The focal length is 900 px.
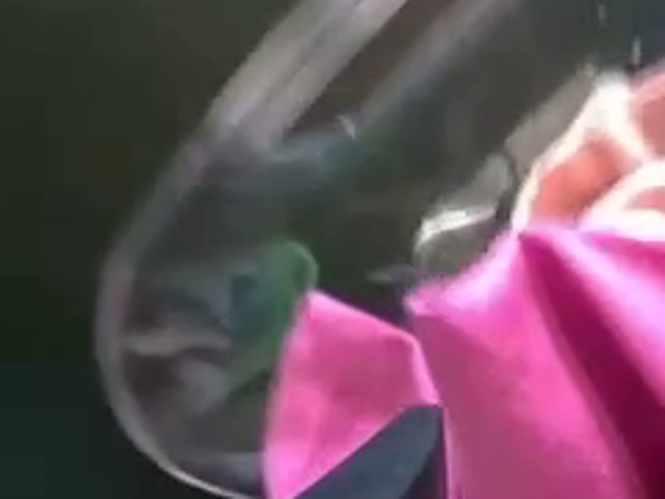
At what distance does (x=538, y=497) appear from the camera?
13.4cm

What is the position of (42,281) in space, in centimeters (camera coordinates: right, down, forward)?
(-9.3, 1.1, 32.2)

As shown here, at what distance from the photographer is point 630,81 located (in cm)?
22.2

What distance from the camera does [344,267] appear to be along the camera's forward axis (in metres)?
0.269

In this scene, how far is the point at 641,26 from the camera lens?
22.1 centimetres

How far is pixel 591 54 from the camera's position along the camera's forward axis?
227 millimetres

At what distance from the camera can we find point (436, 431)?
0.095 m

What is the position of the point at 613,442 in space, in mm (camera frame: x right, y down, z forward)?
(43, 29, 132)

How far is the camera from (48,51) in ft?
1.019

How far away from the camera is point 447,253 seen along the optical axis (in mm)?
250

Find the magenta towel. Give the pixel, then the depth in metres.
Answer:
(572, 439), 0.132 metres

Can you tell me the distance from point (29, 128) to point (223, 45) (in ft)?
0.255

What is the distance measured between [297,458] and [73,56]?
184mm

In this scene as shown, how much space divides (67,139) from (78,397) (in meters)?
0.085

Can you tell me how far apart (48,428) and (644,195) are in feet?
0.763
